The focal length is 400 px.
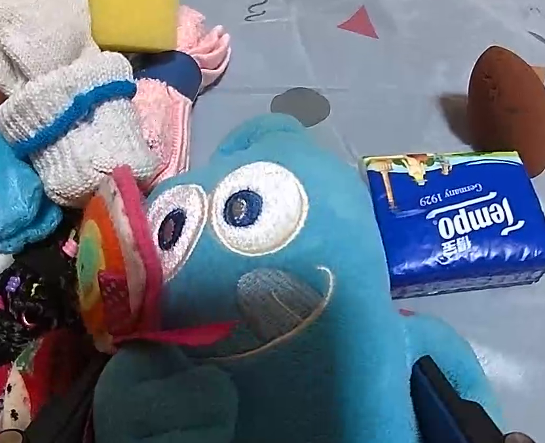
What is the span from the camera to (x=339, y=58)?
222 millimetres

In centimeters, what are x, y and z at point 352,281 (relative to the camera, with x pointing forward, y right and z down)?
(9.2, 1.9, 1.4)

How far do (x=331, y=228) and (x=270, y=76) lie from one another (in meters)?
0.15

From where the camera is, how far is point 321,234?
9.8cm

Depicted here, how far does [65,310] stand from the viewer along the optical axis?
0.458 ft

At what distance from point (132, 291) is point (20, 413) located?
0.219 ft

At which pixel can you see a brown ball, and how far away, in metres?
[509, 109], 0.153 metres

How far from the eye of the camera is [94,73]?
0.373ft

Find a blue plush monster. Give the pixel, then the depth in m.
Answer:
[272,262], 0.094 m

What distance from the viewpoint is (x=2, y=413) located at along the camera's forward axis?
0.10 m

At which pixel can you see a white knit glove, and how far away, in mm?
(55, 78), 106 mm

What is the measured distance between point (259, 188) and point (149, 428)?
66 mm

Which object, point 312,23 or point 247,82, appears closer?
point 247,82

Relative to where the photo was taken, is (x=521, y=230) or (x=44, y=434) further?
(x=521, y=230)

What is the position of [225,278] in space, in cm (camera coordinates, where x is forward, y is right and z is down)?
(9.3, -1.1, 1.3)

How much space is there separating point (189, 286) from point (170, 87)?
0.12 meters

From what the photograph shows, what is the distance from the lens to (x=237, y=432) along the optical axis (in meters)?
0.08

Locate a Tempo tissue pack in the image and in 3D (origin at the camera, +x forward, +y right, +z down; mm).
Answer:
(462, 221), at (134, 69, -1)

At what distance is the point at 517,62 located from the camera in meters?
0.15

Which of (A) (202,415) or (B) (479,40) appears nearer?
(A) (202,415)

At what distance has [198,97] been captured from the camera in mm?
216
